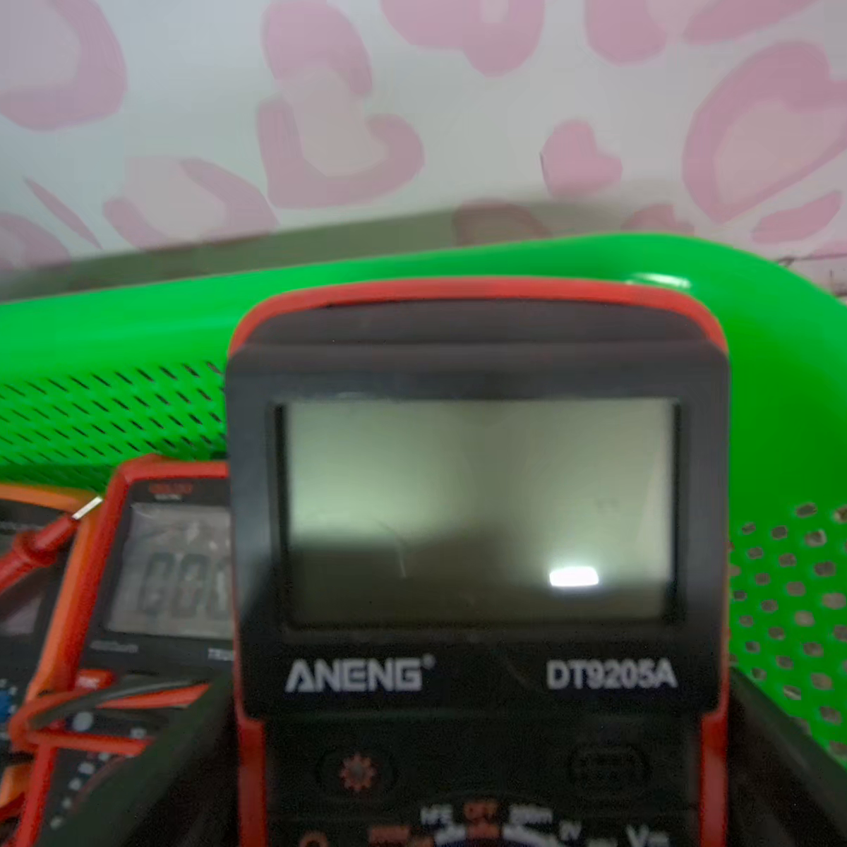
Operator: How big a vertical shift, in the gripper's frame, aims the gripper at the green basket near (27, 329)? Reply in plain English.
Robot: In the wrist camera image, the vertical offset of the green basket near (27, 329) from the gripper's pointing line is 0.050 m up.
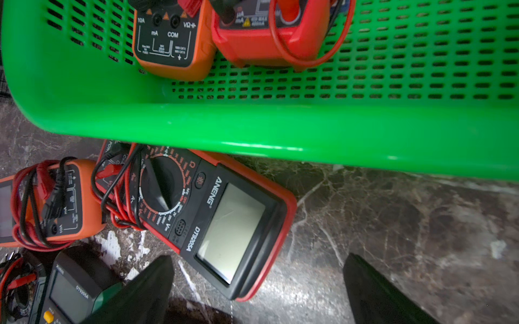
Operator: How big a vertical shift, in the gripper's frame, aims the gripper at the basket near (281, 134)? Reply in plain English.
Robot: In the wrist camera image, the vertical offset of the basket near (281, 134) from the gripper's pointing line is 0.069 m up.
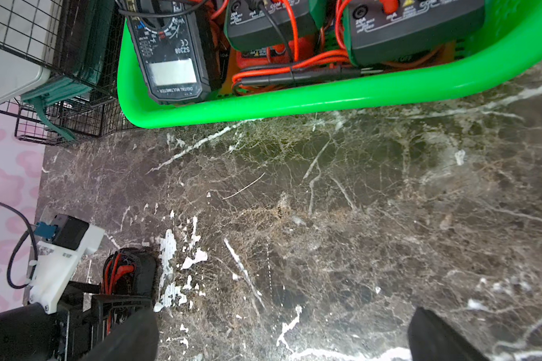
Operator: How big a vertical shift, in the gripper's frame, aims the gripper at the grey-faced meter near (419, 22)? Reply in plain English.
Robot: In the wrist camera image, the vertical offset of the grey-faced meter near (419, 22) from the gripper's pointing line is 0.091 m up.
